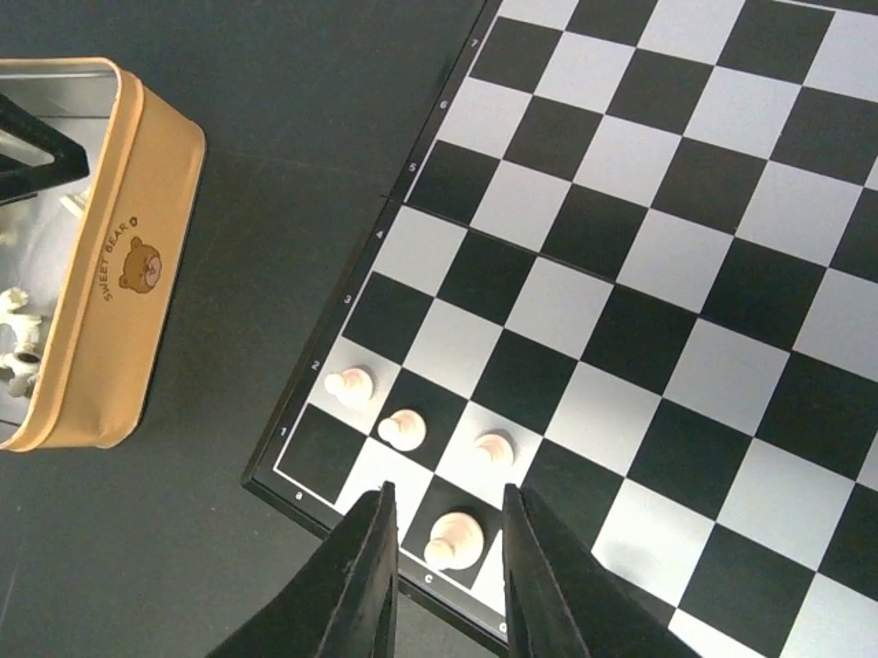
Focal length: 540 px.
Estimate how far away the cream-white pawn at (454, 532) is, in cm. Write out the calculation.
Physical size ~ 1.9 cm
Edges: (454, 513), (454, 569)
Size in the image = 569 - 513 = 56 px
Distance = focal length * physical size / size in the image = 540 * 1.9 / 56 = 18.3 cm
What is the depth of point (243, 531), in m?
0.24
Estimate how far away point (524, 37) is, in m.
0.23
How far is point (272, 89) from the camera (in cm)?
28.7
